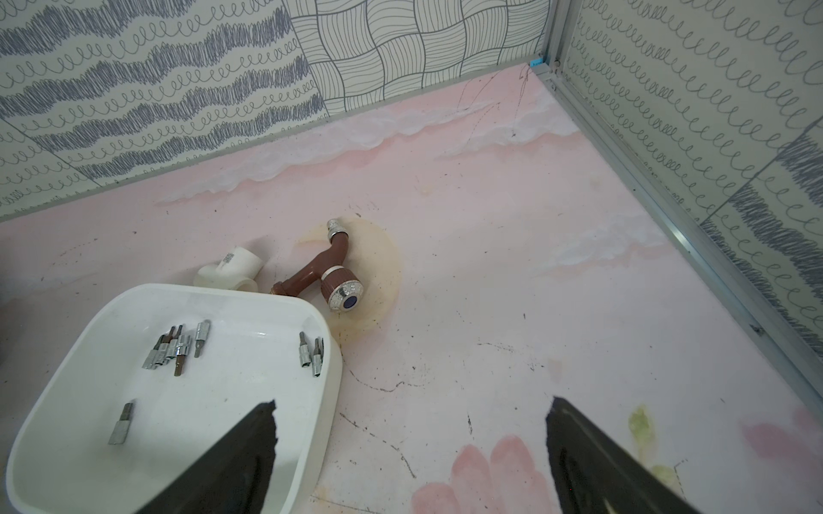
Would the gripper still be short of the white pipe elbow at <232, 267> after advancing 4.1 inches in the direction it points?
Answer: Yes
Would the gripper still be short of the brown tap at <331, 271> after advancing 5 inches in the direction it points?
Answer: Yes
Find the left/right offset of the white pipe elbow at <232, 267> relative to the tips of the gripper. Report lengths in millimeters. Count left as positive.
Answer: +193
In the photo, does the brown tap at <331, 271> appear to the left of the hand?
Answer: Yes
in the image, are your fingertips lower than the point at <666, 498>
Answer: No
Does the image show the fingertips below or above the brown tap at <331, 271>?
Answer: Below
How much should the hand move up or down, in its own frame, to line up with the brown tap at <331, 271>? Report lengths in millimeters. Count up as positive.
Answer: -62
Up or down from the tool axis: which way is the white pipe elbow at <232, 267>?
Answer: down
